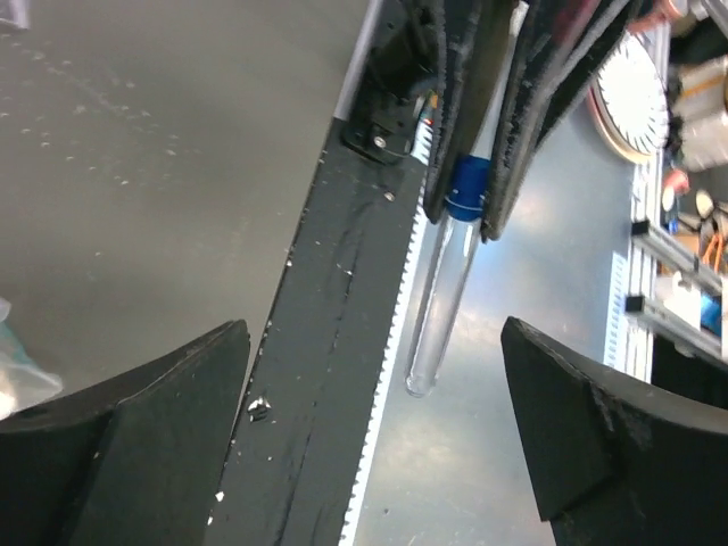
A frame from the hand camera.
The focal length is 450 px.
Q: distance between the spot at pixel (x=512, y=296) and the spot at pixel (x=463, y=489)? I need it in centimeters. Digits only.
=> 21.8
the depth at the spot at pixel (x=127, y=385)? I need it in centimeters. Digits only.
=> 9.0
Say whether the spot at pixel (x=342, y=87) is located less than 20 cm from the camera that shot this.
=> no
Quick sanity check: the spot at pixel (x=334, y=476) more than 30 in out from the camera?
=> no
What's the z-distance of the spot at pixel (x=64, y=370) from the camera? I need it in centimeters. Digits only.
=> 28.5
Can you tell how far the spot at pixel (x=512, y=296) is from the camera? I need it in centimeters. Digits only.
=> 52.1
